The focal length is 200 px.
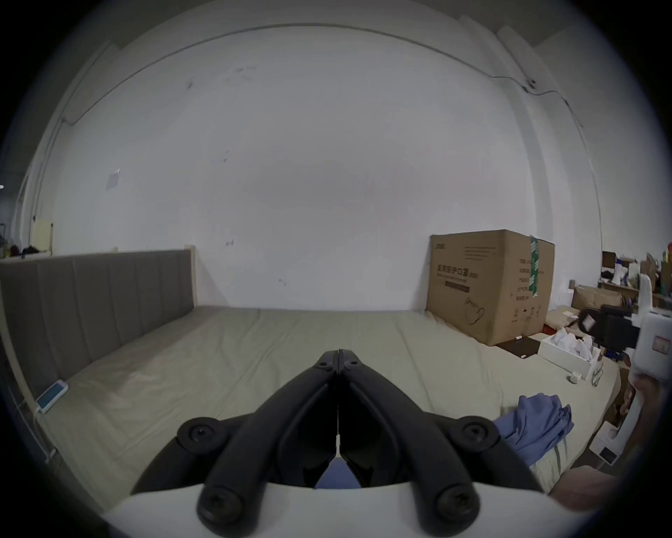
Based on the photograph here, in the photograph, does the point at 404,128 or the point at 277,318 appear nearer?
the point at 277,318

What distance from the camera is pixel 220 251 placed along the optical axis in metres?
1.08

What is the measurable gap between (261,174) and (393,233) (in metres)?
0.89

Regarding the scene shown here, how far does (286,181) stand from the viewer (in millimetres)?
1085

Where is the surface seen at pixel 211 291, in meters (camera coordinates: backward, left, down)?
(-1.093, 0.784, 0.139)

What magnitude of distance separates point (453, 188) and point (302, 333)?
4.435 ft

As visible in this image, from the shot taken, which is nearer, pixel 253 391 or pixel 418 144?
pixel 253 391

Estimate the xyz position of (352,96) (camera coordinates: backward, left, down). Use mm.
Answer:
(-1068, -115, -1236)

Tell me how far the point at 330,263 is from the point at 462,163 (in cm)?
126.4

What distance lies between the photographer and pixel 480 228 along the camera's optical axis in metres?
1.23

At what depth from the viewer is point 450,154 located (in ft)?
3.82

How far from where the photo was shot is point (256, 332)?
0.77 meters

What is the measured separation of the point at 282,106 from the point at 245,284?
121.5 centimetres

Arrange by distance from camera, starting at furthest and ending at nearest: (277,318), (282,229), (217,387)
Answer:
(282,229) > (277,318) > (217,387)

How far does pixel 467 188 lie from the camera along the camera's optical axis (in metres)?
1.20

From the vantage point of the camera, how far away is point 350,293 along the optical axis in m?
1.19

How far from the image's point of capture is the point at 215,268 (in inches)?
42.71

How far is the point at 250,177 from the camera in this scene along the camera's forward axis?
3.470 ft

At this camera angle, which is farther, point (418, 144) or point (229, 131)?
point (418, 144)

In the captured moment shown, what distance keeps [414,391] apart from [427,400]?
0.05 m

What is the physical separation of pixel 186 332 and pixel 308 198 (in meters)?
0.95

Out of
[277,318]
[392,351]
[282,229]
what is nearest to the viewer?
[392,351]

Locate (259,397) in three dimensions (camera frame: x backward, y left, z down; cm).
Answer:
(-39.5, 18.4, 30.9)
